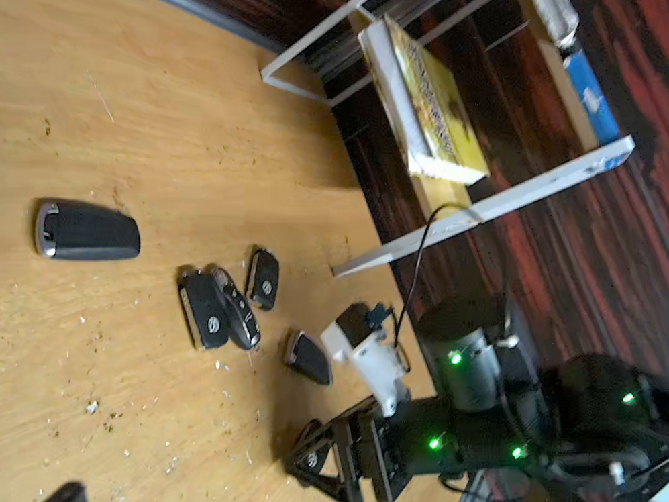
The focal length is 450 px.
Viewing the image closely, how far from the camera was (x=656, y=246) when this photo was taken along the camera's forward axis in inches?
25.58

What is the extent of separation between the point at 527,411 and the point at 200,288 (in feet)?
0.902

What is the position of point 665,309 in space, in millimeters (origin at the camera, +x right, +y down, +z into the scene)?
(444, 74, 647)

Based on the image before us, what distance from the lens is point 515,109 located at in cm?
71.9

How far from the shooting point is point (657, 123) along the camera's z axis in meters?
0.644

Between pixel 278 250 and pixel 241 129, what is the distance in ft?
0.507

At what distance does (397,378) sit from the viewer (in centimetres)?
40.1

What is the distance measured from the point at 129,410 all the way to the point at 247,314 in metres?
0.136

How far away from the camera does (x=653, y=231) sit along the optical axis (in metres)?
0.650

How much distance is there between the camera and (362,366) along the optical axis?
0.396m

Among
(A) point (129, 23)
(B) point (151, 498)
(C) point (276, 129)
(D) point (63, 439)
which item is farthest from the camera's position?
(C) point (276, 129)

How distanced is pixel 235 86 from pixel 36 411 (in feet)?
1.442

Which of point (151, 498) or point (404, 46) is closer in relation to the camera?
point (151, 498)

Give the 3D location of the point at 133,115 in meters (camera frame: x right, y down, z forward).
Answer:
(-0.195, -0.122, 0.420)

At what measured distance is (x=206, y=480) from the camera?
1.174 feet

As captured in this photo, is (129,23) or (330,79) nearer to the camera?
(129,23)

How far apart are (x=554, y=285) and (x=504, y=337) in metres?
0.444

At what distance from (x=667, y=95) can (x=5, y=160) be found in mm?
768

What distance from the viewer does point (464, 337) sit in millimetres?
323

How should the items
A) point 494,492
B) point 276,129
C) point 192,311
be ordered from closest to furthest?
point 192,311 < point 276,129 < point 494,492

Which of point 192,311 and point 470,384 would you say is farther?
point 192,311

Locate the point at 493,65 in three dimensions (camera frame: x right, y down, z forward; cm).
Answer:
(24.7, -27.4, 73.0)

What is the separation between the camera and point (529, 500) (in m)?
0.096
